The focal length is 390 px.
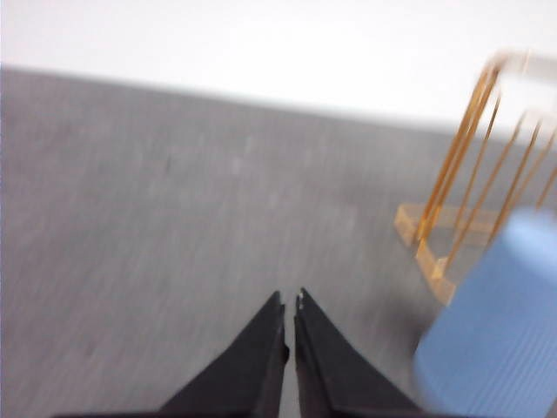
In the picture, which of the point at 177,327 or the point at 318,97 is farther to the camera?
the point at 318,97

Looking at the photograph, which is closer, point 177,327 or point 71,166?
point 177,327

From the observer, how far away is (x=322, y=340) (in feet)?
0.30

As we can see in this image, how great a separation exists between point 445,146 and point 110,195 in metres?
0.53

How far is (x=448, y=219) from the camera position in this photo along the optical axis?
1.474ft

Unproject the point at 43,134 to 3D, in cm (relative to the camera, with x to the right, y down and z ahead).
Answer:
(-29.2, -8.7, 47.1)

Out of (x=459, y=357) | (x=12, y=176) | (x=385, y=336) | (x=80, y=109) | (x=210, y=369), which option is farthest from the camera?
(x=80, y=109)

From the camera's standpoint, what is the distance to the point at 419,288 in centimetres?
33.7

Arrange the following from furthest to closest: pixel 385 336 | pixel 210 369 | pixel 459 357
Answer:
pixel 385 336 → pixel 459 357 → pixel 210 369

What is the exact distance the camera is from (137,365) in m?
0.23

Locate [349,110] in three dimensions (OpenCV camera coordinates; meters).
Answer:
(0.110, -0.181, 0.728)

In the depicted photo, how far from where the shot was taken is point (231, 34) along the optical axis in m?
0.65

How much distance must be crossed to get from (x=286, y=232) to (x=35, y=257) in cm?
20.4

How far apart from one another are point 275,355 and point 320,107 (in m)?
0.67

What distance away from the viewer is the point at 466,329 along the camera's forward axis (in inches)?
9.32

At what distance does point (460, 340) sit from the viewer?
0.787 ft

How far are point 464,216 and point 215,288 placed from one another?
12.19 inches

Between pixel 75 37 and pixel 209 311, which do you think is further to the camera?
pixel 75 37

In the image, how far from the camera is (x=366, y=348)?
27.5 centimetres

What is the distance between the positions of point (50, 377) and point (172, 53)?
565mm

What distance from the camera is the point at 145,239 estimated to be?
1.096 feet

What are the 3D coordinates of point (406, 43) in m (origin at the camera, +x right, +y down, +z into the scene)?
(0.198, -0.280, 0.673)

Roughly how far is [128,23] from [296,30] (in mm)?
267
